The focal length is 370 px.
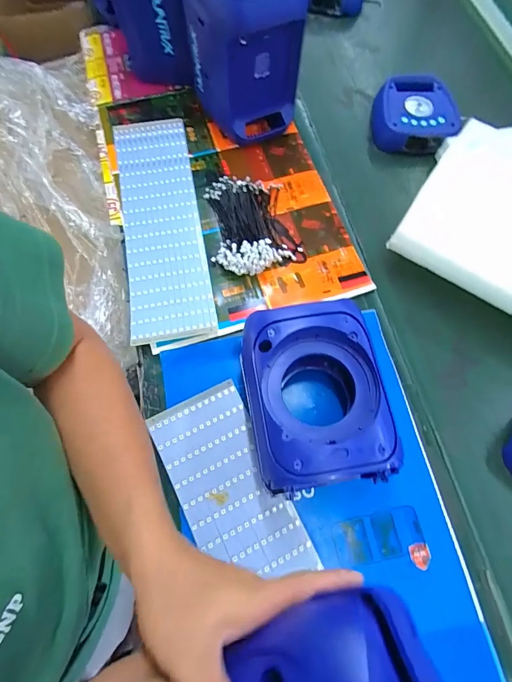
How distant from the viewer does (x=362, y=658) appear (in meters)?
0.188

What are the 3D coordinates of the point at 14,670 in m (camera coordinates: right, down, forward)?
(-0.165, 0.226, 0.251)

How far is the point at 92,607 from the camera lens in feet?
1.066

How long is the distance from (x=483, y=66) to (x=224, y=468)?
1009 millimetres

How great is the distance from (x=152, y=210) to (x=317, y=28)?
1.908 ft

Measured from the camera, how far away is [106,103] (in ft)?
2.281

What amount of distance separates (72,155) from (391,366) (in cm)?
103.4

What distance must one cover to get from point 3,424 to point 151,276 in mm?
412

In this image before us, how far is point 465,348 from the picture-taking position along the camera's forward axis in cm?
56.4

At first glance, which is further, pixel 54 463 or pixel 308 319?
pixel 308 319

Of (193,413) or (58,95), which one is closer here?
(193,413)

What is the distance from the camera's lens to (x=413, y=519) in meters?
0.480

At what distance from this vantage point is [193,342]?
0.556m

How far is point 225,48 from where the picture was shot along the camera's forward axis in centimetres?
54.3

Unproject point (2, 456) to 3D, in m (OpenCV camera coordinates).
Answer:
(-0.149, 0.068, 0.215)

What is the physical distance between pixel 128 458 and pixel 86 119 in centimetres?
112.5

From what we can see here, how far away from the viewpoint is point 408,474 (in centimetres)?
49.4

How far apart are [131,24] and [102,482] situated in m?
0.833

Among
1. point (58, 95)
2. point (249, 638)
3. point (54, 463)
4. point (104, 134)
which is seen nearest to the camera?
point (249, 638)

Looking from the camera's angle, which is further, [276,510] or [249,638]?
[276,510]

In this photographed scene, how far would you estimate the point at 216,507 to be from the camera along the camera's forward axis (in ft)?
1.585

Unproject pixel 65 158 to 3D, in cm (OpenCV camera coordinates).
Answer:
(-54.0, -52.0, 104.0)

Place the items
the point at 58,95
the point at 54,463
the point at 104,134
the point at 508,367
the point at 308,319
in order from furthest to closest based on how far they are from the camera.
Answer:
the point at 58,95
the point at 104,134
the point at 508,367
the point at 308,319
the point at 54,463
